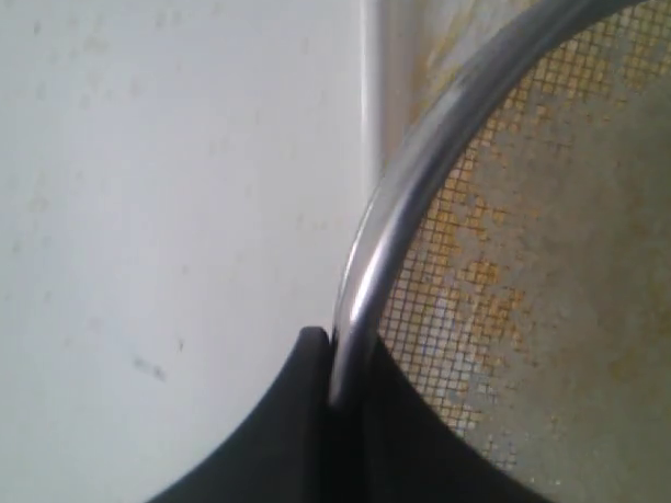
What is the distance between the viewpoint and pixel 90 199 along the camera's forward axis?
203 millimetres

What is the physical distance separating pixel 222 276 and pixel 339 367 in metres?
0.13

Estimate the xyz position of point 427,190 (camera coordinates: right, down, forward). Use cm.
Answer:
(1.5, -1.0, 8.7)

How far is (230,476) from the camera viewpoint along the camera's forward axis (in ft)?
0.22

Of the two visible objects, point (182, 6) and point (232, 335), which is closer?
point (182, 6)

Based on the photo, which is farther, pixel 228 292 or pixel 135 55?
pixel 228 292

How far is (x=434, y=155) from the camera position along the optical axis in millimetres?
86

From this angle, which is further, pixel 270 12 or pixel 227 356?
pixel 227 356

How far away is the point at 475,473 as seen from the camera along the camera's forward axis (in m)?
0.07

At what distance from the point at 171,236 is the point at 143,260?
0.048 ft

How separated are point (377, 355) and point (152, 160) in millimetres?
137

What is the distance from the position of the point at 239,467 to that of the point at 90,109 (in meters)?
0.17

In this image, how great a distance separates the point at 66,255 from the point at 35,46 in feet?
0.25

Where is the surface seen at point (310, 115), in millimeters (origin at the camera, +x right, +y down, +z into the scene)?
(-9, -51, 202)

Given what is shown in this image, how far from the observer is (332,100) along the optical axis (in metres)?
0.20

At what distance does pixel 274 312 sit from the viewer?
219mm

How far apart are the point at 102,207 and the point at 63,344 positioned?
0.189ft

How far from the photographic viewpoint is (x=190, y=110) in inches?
7.80

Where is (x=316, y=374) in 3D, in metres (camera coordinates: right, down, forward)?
(-0.003, 0.021, 0.094)

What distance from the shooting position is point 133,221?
206 mm

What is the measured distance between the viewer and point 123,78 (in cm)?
19.4
